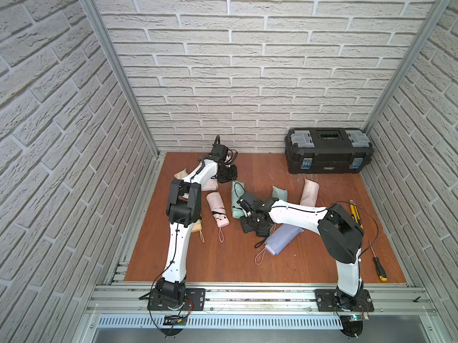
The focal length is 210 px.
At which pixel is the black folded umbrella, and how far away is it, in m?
(258, 245), 0.884 m
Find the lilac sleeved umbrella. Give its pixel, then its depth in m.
(283, 235), 0.889 m
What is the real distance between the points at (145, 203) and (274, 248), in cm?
66.3
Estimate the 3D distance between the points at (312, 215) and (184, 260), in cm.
43.2
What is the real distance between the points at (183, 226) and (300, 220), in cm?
34.9
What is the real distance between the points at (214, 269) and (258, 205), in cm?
33.0
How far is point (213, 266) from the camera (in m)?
0.832
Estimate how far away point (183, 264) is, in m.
0.668
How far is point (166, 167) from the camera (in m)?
1.164
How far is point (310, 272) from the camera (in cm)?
82.6
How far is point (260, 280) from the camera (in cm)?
80.4
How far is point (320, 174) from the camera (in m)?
1.137
